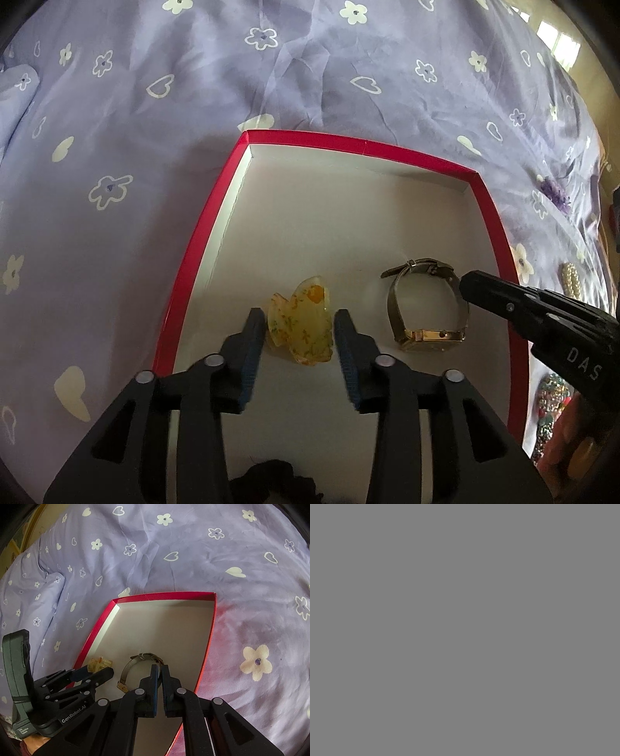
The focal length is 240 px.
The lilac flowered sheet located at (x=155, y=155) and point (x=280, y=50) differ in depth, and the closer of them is the lilac flowered sheet located at (x=155, y=155).
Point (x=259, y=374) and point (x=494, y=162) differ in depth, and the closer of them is point (x=259, y=374).
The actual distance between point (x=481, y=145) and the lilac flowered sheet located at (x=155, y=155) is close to 376 mm.
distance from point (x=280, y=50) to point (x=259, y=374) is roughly 334 mm
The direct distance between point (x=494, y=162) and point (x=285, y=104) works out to 267 mm.
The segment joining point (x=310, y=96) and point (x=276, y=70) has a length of 62 mm.
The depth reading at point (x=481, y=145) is 224 mm.
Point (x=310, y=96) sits 214 mm from the camera.
